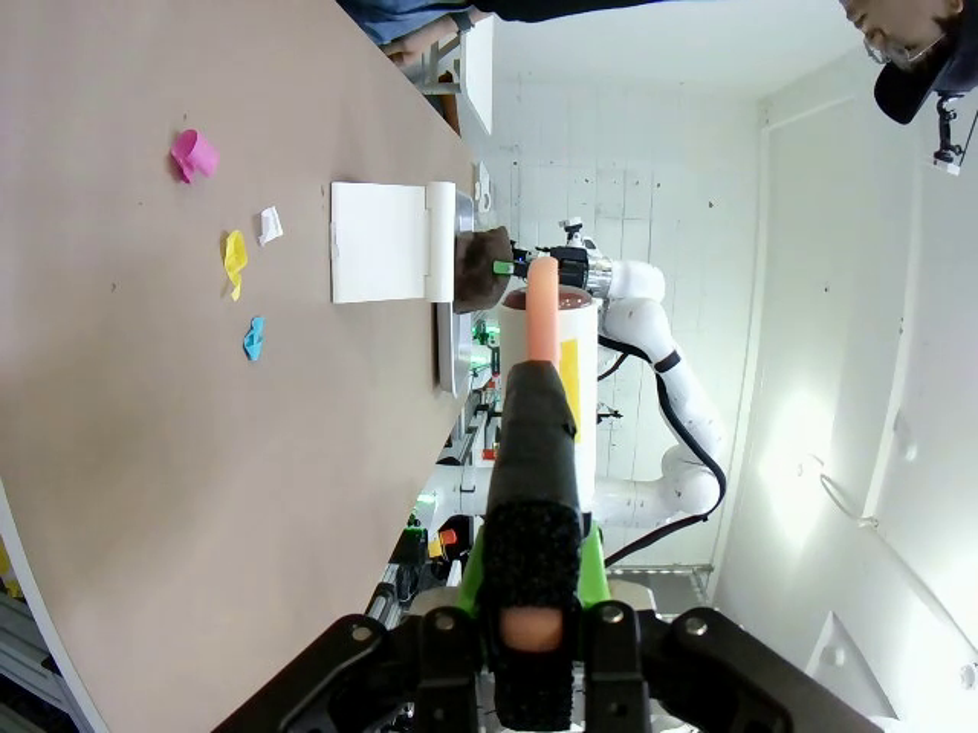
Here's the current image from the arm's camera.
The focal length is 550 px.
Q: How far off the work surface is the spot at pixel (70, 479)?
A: 0.0 cm
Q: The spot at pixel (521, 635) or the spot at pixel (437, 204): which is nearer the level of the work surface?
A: The spot at pixel (437, 204)
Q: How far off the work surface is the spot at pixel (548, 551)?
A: 18.3 cm
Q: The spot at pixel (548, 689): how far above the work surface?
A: 18.5 cm
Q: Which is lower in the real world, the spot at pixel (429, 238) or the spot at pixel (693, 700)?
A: The spot at pixel (429, 238)
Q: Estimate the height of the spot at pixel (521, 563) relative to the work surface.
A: 17.8 cm
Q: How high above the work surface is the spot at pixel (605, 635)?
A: 19.5 cm
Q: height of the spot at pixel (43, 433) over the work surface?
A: 0.0 cm
